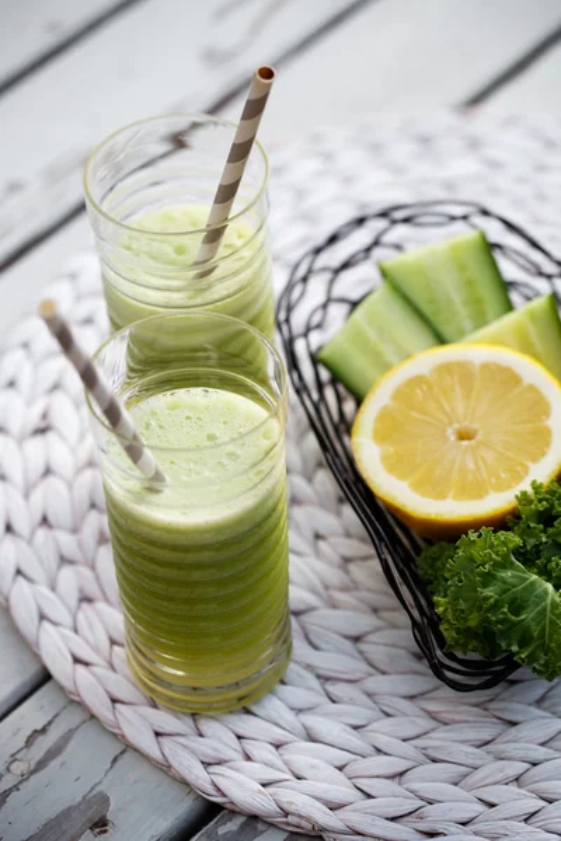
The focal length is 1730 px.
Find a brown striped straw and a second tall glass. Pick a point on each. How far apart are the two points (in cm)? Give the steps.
Brown striped straw: pixel (234, 164), depth ≈ 60.5 cm
Second tall glass: pixel (171, 222), depth ≈ 67.0 cm
Difference across the image ≈ 2.9 cm
Depth difference = 67.0 - 60.5 = 6.5 cm
Straight-line distance = sqrt(difference across the image^2 + depth difference^2) = sqrt(2.9^2 + 6.5^2) = 7.1 cm
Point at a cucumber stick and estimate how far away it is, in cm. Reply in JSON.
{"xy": [452, 285], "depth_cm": 71.8}
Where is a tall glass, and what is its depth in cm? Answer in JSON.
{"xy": [201, 508], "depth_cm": 56.1}
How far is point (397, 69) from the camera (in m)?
0.917
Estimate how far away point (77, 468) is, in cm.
70.6
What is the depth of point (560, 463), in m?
0.641
